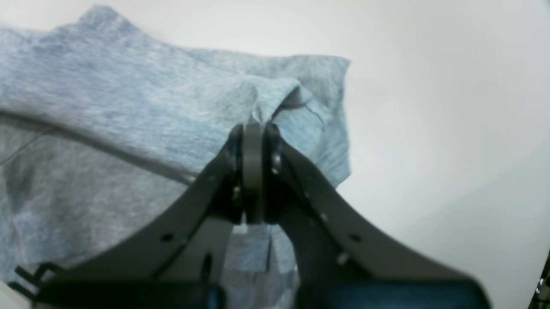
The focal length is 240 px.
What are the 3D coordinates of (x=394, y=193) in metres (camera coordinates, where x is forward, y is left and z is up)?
(0.215, -0.109, -0.036)

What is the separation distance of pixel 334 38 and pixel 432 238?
20.6 centimetres

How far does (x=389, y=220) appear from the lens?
0.214m

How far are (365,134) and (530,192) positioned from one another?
0.633 feet

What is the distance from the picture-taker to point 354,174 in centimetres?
20.9

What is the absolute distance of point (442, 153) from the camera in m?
0.225

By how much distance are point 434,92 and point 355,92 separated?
0.082 meters

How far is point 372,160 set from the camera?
212 mm

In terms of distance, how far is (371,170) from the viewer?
0.212m

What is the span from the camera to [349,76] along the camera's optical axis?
211mm

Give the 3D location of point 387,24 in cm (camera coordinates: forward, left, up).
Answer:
(21.9, -10.5, 12.2)

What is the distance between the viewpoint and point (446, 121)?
0.226 m

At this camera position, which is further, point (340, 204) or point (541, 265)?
point (541, 265)

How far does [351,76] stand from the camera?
0.211 meters

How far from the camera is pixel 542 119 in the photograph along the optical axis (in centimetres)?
24.5

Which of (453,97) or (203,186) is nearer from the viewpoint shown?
(203,186)

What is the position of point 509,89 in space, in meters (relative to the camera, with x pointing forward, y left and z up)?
(0.240, -0.243, 0.068)

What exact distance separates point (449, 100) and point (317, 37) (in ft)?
0.470

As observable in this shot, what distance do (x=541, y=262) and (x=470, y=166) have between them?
0.131 metres

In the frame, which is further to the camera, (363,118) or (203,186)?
(363,118)

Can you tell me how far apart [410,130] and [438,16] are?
0.119 m
